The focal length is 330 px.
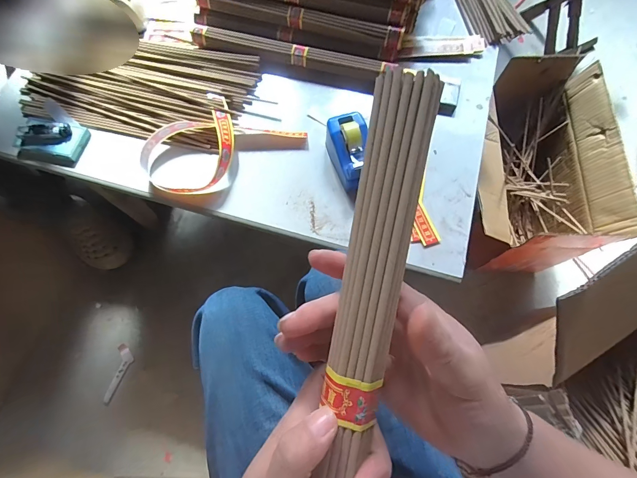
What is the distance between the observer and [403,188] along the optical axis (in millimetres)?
176

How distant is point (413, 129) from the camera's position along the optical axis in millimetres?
177

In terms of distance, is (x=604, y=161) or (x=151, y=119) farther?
(x=604, y=161)

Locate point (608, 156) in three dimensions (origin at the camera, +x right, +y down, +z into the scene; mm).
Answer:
(577, -163, 647)

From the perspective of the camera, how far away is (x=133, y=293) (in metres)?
0.852

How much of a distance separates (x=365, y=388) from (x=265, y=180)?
371 mm

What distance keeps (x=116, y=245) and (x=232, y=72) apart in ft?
1.901

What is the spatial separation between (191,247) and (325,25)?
609 mm

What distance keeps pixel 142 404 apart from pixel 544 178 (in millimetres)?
1088

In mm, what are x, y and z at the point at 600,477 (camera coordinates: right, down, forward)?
(169, 143, 195)

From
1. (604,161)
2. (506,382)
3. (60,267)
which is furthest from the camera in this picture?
(60,267)

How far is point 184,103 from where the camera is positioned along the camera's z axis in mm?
513

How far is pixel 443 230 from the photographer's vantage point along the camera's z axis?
0.448 meters

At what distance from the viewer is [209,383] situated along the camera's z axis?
38.4cm

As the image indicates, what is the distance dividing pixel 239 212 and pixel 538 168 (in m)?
0.751

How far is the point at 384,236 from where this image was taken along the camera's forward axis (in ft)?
0.574

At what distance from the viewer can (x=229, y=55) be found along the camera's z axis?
0.554 m

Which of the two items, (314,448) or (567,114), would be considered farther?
(567,114)

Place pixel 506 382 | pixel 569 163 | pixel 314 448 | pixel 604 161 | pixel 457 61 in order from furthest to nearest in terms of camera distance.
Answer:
1. pixel 569 163
2. pixel 604 161
3. pixel 457 61
4. pixel 506 382
5. pixel 314 448

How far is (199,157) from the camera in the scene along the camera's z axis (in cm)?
49.6

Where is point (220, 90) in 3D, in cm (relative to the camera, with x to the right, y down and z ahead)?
(-16.1, -24.5, 53.5)

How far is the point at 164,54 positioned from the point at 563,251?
2.995 ft

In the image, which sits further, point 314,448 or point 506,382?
point 506,382
